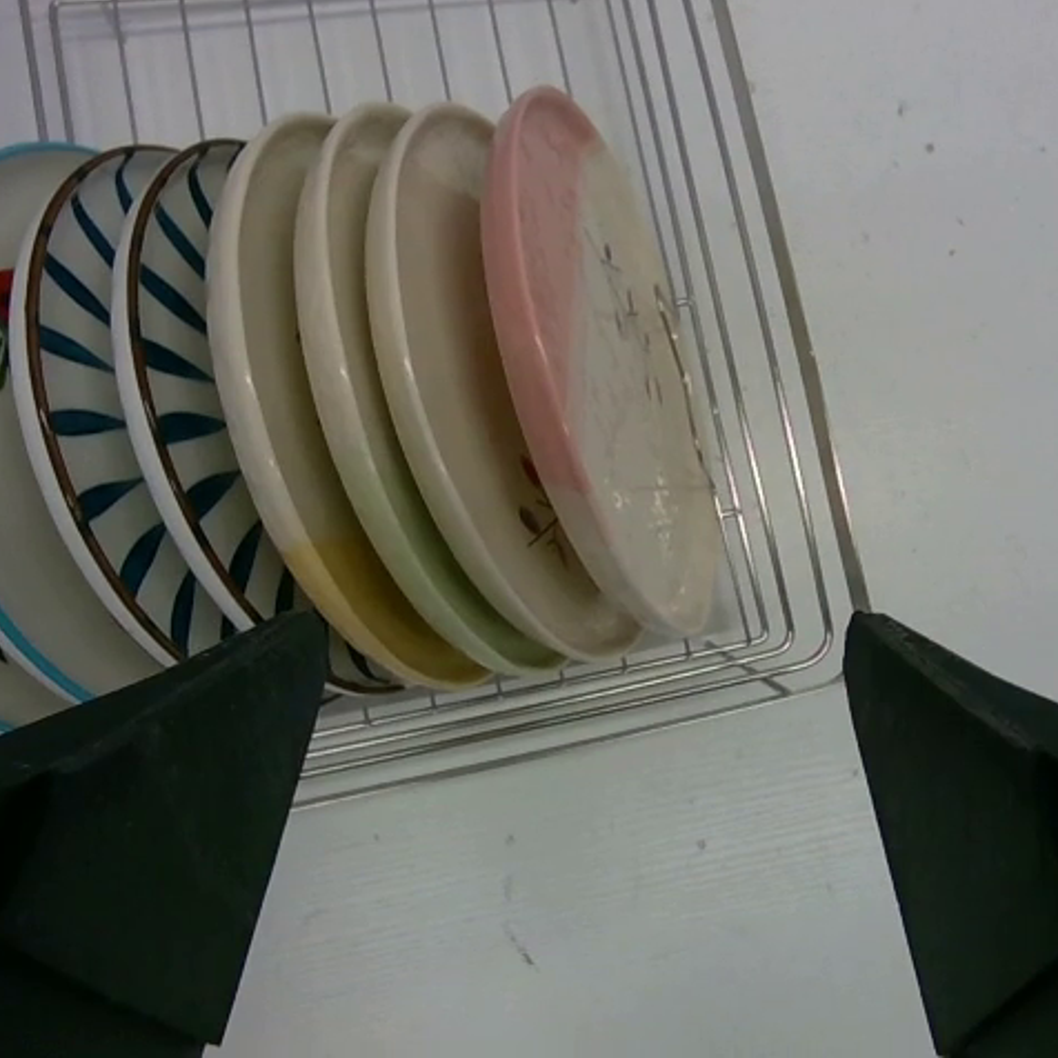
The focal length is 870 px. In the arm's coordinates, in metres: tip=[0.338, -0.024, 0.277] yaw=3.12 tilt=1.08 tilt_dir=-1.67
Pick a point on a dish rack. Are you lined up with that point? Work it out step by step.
Dish rack: pixel (116, 67)
Going straight down, the gripper lands at: (537, 664)
Gap right in the picture ≈ -0.206 m
Gap up in the picture ≈ 0.295 m
Picture right, in the arm's axes = (cos(yaw), sin(yaw)) = (cos(3.12), sin(3.12)) = (-1.000, 0.022)
Picture up, in the arm's axes = (-sin(yaw), cos(yaw)) = (-0.022, -1.000)
Move = gap right × picture right + gap up × picture up = -0.206 × (-1.000, 0.022) + 0.295 × (-0.022, -1.000) = (0.200, -0.300) m
Goal = tip + move = (0.338, -0.024) + (0.200, -0.300) = (0.538, -0.324) m
Length of the move = √(0.200² + (-0.300)²) = 0.361 m
Lined up (within 0.02 m)? 0.361 ≥ 0.02, so no
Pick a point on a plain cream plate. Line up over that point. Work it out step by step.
Plain cream plate: pixel (354, 414)
Going straight down, the gripper lands at: (537, 664)
Gap right in the picture ≈ -0.051 m
Gap up in the picture ≈ 0.062 m
Picture right, in the arm's axes = (cos(yaw), sin(yaw)) = (cos(3.12), sin(3.12)) = (-1.000, 0.022)
Picture up, in the arm's axes = (-sin(yaw), cos(yaw)) = (-0.022, -1.000)
Move = gap right × picture right + gap up × picture up = -0.051 × (-1.000, 0.022) + 0.062 × (-0.022, -1.000) = (0.050, -0.063) m
Goal = tip + move = (0.338, -0.024) + (0.050, -0.063) = (0.388, -0.087) m
Length of the move = √(0.050² + (-0.063)²) = 0.080 m
Already lined up (within 0.02 m)? 0.080 ≥ 0.02, so no
